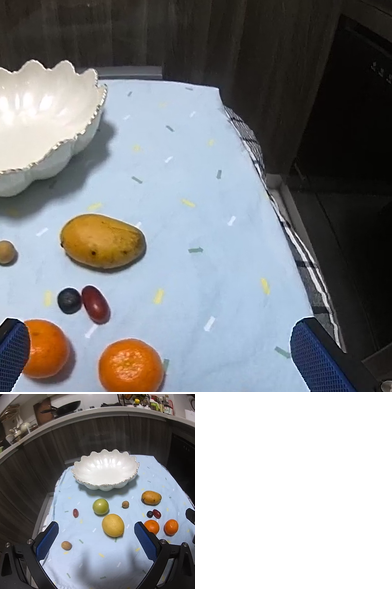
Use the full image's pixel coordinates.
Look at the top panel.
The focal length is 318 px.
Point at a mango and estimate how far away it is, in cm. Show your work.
Location: (102, 242)
Edges: (61, 230), (141, 256)
Span in pixels = √((141 - 61)² + (256 - 230)²) = 84 px
Real span ≈ 7.5 cm
Depth = focal length · real span / span in pixels = 318 · 7.5 / 84 = 28.4 cm
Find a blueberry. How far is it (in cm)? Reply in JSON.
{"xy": [69, 300], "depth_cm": 25.0}
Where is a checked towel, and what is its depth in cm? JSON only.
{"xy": [304, 254], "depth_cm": 30.2}
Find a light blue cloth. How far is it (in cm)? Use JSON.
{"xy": [197, 203], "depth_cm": 33.3}
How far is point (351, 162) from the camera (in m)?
0.60
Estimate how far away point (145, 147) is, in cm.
39.8
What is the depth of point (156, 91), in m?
0.49
